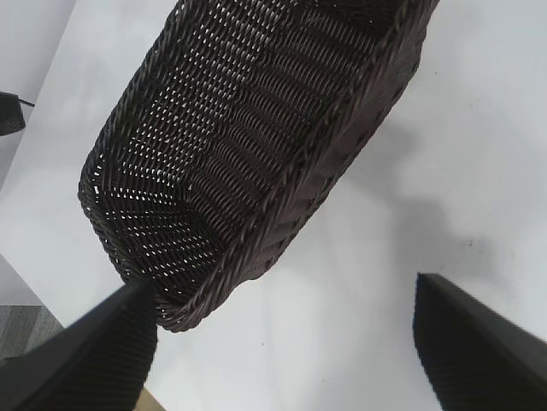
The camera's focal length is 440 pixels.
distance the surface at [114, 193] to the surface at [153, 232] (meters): 0.049
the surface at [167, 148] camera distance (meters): 0.413
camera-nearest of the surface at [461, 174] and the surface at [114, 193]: surface at [461, 174]
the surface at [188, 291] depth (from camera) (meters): 0.334
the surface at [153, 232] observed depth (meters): 0.378
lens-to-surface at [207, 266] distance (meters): 0.376
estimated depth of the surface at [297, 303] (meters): 0.347
